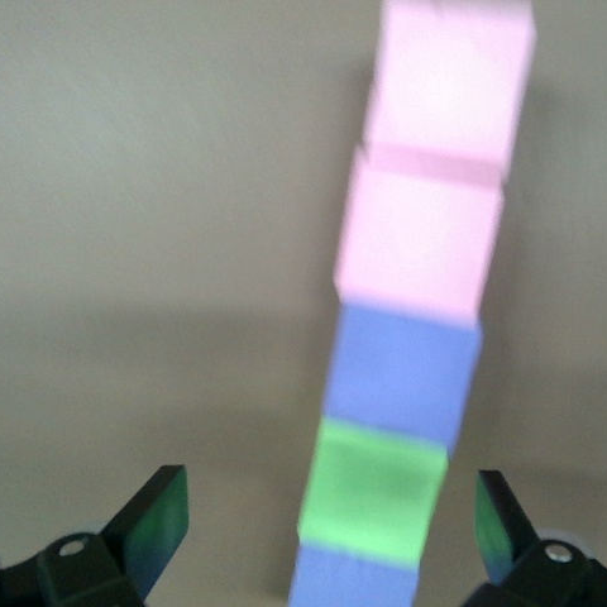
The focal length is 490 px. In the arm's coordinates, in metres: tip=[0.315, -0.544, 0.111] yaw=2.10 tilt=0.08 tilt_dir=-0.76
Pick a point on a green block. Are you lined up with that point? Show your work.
Green block: at (374, 481)
Where the gripper would land: (349, 433)
Offset right in the image ~ 0.010 m
Offset up in the image ~ -0.022 m
Image right, in the arm's axes = (cos(yaw), sin(yaw)) = (cos(2.10), sin(2.10)) = (-0.505, 0.863)
Image up, in the arm's axes = (-sin(yaw), cos(yaw)) = (-0.863, -0.505)
Move = offset right * image right + offset up * image up = 0.010 * (-0.505, 0.863) + (-0.022) * (-0.863, -0.505) = (0.014, 0.020) m
Goal = tip + move = (0.315, -0.544) + (0.014, 0.020) = (0.329, -0.524) m
Length of the move = sqrt(0.014**2 + 0.020**2) = 0.024 m
Lined up (within 0.02 m)? 0.024 >= 0.02, so no
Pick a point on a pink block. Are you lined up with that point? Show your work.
Pink block: at (419, 234)
Where the gripper would land: (349, 433)
Offset right in the image ~ 0.032 m
Offset up in the image ~ 0.088 m
Image right, in the arm's axes = (cos(yaw), sin(yaw)) = (cos(2.10), sin(2.10)) = (-0.505, 0.863)
Image up, in the arm's axes = (-sin(yaw), cos(yaw)) = (-0.863, -0.505)
Move = offset right * image right + offset up * image up = 0.032 * (-0.505, 0.863) + 0.088 * (-0.863, -0.505) = (-0.092, -0.017) m
Goal = tip + move = (0.315, -0.544) + (-0.092, -0.017) = (0.223, -0.561) m
Length of the move = sqrt((-0.092)**2 + (-0.017)**2) = 0.094 m
Lined up (within 0.02 m)? 0.094 >= 0.02, so no
